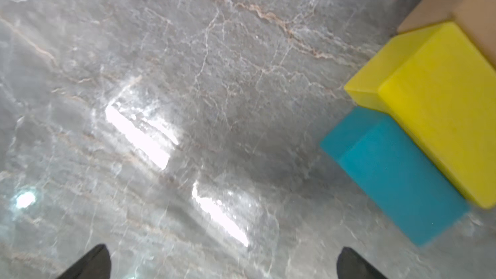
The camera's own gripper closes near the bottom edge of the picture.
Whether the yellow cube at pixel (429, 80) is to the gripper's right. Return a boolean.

true

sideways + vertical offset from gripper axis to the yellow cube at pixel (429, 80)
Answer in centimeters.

right 6.9 cm / up 6.9 cm

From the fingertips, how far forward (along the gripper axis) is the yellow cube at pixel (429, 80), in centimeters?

roughly 1.3 cm

